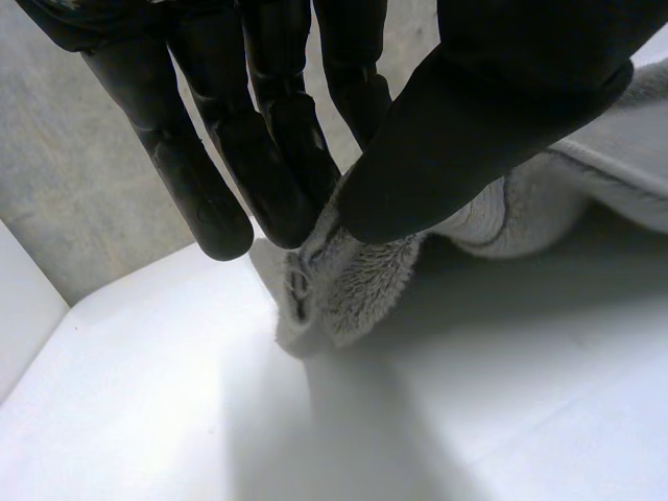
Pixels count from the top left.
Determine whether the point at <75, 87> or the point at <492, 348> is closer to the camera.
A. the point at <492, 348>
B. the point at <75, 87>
A. the point at <492, 348>
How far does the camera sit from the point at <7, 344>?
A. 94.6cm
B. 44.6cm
B. 44.6cm
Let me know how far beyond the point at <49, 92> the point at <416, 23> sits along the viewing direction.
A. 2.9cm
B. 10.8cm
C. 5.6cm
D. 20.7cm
B. 10.8cm
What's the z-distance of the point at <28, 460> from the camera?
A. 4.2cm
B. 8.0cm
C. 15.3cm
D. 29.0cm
D. 29.0cm
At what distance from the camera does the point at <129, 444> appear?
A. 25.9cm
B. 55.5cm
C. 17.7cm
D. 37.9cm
A. 25.9cm
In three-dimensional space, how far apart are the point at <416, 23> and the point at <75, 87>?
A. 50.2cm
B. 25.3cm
A. 50.2cm
